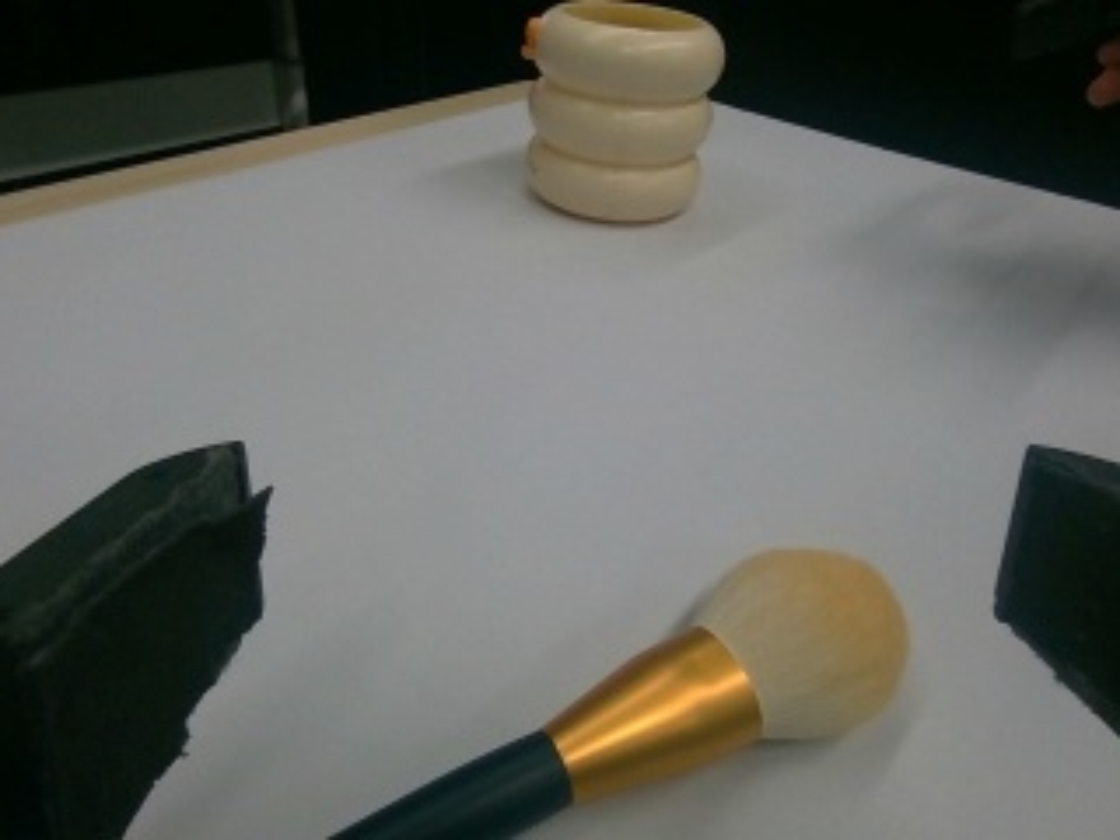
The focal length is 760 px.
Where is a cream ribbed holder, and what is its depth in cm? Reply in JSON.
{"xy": [628, 57], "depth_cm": 36.7}
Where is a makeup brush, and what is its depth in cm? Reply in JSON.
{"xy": [785, 666], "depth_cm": 17.2}
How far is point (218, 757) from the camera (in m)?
0.171
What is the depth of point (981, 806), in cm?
17.7
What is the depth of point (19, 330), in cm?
29.6
